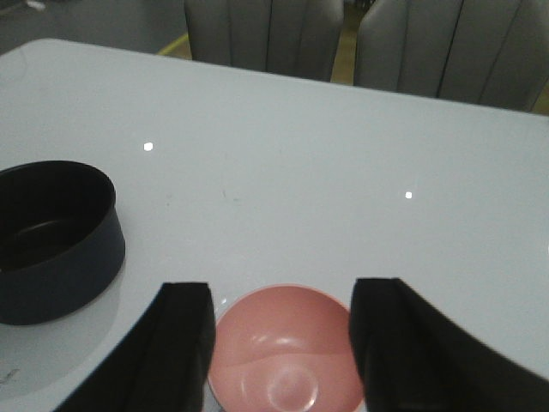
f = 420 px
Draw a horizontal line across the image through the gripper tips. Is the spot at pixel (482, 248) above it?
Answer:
Yes.
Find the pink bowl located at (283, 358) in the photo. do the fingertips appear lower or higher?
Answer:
Higher.
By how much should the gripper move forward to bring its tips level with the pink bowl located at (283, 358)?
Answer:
Approx. 0.213 m.
